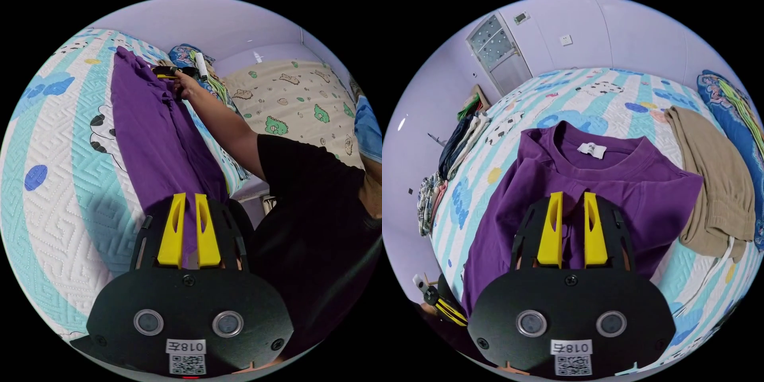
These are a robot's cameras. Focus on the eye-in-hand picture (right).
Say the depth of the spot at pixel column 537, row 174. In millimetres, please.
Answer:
181 mm
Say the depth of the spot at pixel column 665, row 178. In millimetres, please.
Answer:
155 mm
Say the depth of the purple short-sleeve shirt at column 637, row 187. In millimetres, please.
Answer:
161 mm
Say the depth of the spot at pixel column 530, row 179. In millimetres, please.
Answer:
175 mm
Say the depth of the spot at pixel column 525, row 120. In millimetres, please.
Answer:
339 mm
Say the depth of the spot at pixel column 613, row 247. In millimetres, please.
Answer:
66 mm
